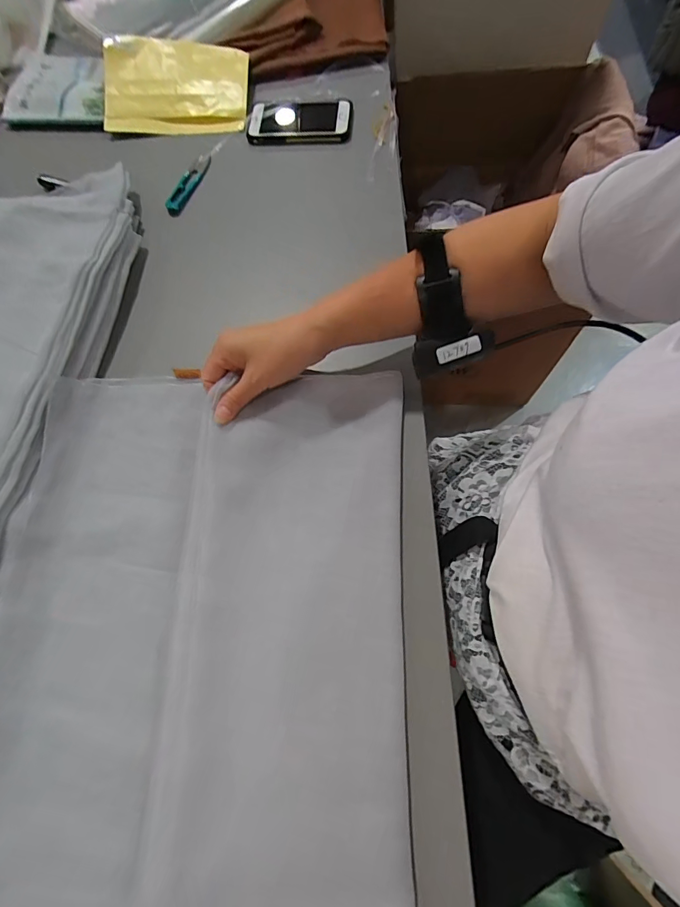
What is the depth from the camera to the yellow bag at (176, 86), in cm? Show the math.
Edges: (104, 86), (248, 86)
Real size parallel to the image plane ≈ 19.6 cm
Apparent size = 248 − 104 = 144 px
Focal length ≈ 420 px
Depth = focal length × real size ÷ apparent size = 420 × 19.6 ÷ 144 = 57.2 cm
